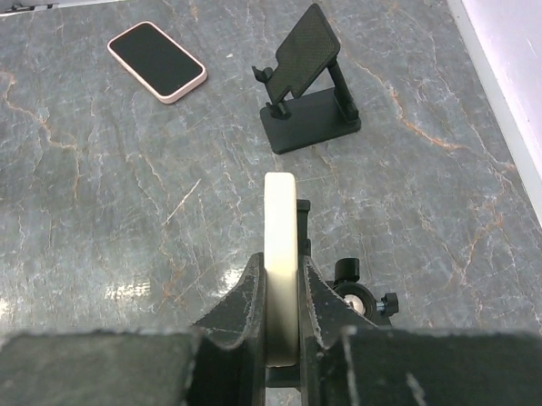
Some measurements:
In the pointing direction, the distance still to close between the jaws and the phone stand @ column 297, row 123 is 12 inches.
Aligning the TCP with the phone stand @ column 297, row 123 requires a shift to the right.
